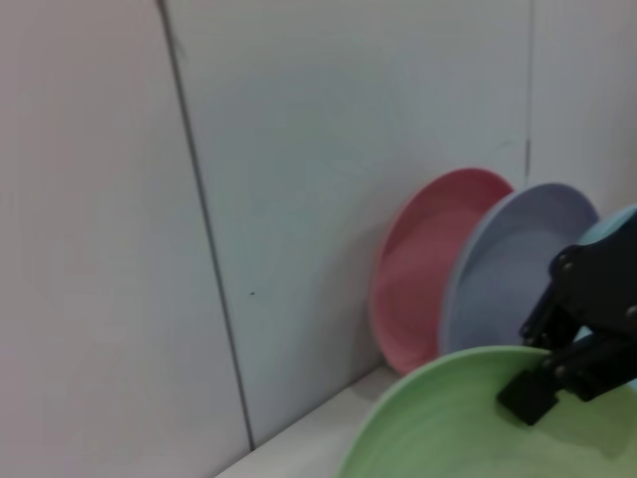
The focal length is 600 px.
**Question:** Locate a lavender plate and estimate the distance from the camera (meters). If something is missing from the image, reply 'skip'.
**Answer:** column 518, row 270, 0.521 m

**Question:** Say the depth of the pink plate. Use a full sentence. If something is missing from the image, reply 'skip'.
**Answer:** The pink plate lies at roughly 0.554 m from the camera.

**Question:** Length of the straight line joining point column 392, row 353 and point column 359, row 400? Use a full sentence.
**Answer:** The distance of point column 392, row 353 from point column 359, row 400 is about 0.079 m.

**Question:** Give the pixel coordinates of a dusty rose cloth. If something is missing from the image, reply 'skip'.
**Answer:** skip

